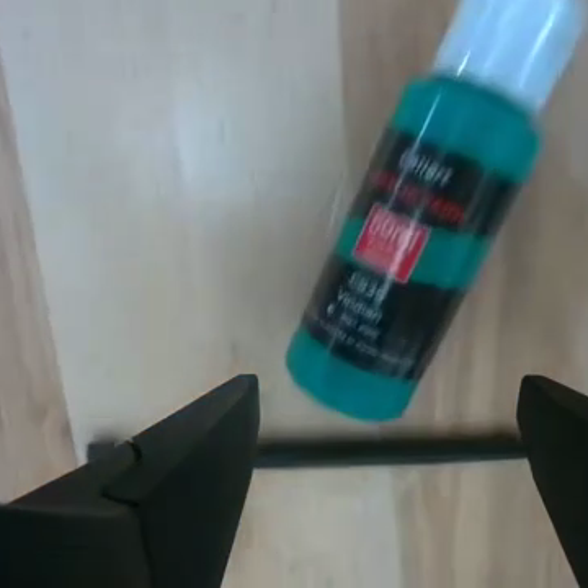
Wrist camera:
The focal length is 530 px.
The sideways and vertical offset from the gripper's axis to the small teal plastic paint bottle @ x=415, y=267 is 0.3 cm to the right and 2.3 cm up.
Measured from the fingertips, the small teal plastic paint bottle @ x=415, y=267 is 2.6 cm away.
